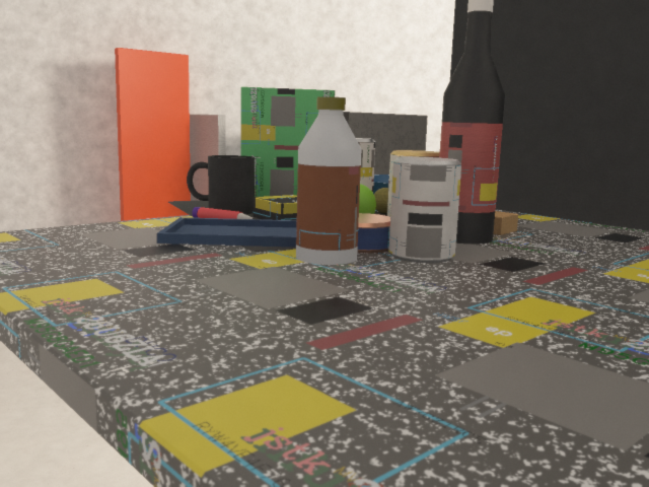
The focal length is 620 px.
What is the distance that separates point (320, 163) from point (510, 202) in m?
0.741

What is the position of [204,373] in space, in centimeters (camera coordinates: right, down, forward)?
(-7.0, 7.6, 36.2)

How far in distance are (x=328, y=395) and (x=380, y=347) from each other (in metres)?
0.084

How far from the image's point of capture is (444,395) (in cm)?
34.4

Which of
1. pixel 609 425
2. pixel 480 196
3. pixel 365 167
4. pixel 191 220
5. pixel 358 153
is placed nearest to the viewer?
pixel 609 425

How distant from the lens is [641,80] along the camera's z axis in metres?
1.052

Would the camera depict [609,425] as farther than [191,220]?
No

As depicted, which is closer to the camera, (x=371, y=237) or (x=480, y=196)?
(x=371, y=237)

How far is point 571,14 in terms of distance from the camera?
112.8 centimetres

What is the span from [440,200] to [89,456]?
5.794ft

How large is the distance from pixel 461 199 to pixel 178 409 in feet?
1.761

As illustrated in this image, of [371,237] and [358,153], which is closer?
[358,153]

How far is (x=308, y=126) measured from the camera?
1.023 meters

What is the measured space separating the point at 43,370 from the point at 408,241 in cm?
38.7

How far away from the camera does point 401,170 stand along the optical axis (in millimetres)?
662

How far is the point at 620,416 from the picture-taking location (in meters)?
0.324

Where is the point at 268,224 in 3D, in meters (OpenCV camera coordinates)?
(-0.077, -0.026, 0.842)

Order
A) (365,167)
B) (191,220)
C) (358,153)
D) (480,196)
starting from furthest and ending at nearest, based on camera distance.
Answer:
(365,167), (191,220), (480,196), (358,153)

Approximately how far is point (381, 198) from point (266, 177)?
0.644 ft

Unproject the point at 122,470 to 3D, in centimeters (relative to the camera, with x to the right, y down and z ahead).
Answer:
(-62.9, 70.5, 192.2)

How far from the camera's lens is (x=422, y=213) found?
0.655 m

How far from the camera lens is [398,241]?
2.217 feet

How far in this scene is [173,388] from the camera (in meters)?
0.342
